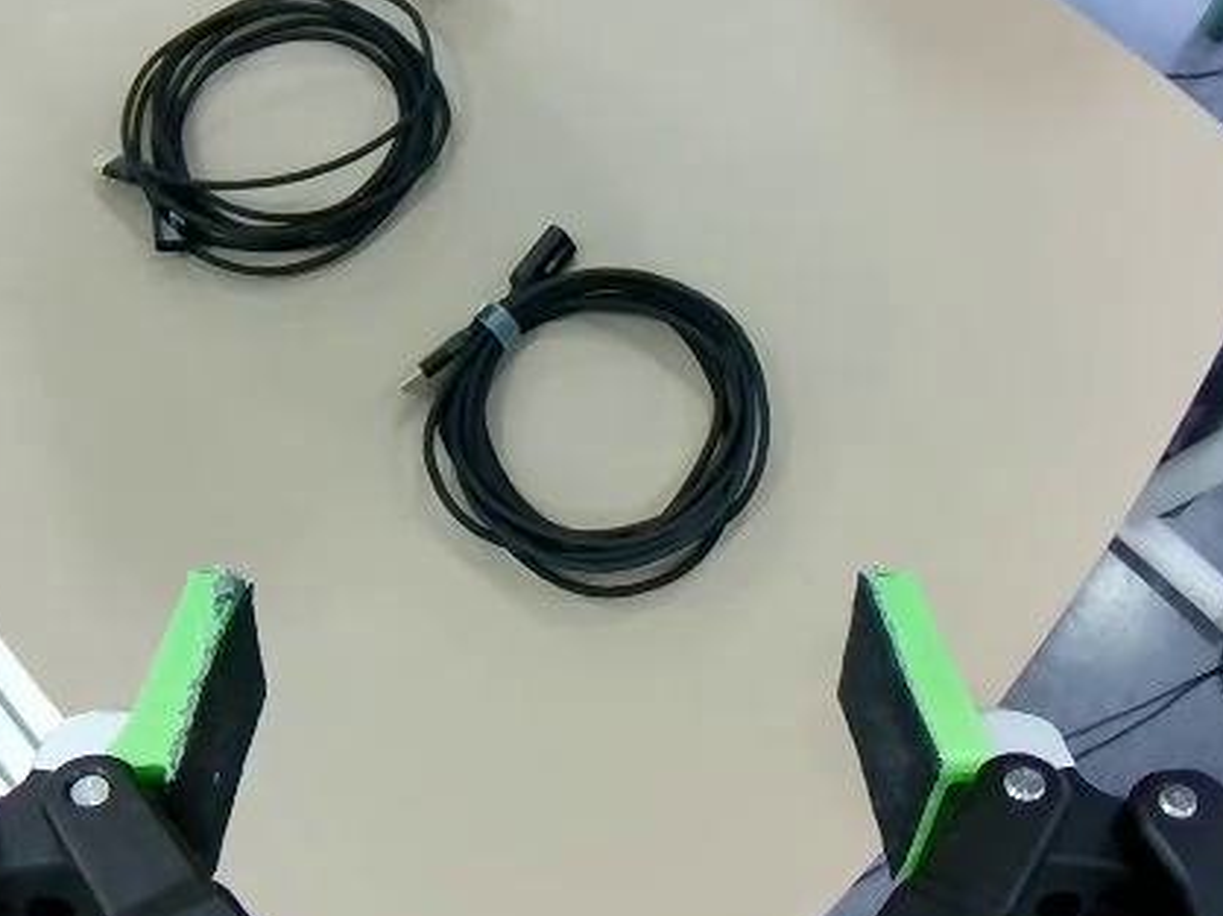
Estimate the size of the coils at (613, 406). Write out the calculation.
Actual span ≈ 13.5 cm
Edges: (486, 538), (716, 302)
Span in pixels = √((716 - 486)² + (538 - 302)²) = 330 px
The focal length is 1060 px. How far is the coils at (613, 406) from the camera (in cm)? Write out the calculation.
Depth = focal length × actual span / span in pixels = 1060 × 13.5 / 330 = 43.4 cm
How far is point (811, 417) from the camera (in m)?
0.435
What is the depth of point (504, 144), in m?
0.491
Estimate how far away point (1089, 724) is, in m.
1.135
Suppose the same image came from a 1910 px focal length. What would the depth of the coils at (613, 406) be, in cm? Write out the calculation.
Depth = focal length × actual span / span in pixels = 1910 × 13.5 / 330 = 78.1 cm
